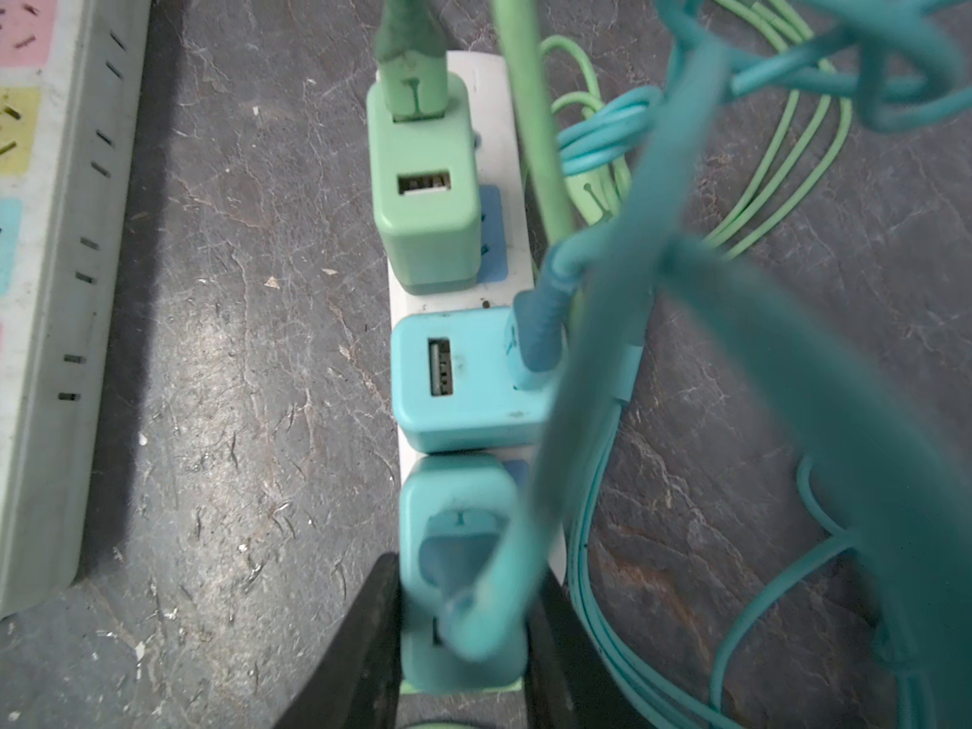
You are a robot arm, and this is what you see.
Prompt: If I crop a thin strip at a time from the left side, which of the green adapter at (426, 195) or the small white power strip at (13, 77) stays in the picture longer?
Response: the green adapter

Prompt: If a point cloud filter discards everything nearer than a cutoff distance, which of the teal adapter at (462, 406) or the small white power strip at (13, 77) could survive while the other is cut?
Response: the small white power strip

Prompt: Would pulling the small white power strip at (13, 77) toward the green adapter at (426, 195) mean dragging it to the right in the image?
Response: yes

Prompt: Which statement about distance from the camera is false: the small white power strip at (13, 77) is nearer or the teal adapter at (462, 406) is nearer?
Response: the small white power strip is nearer

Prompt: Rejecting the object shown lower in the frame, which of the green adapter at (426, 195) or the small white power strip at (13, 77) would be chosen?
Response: the small white power strip

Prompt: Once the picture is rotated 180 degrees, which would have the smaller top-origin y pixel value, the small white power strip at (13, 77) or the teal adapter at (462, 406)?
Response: the teal adapter

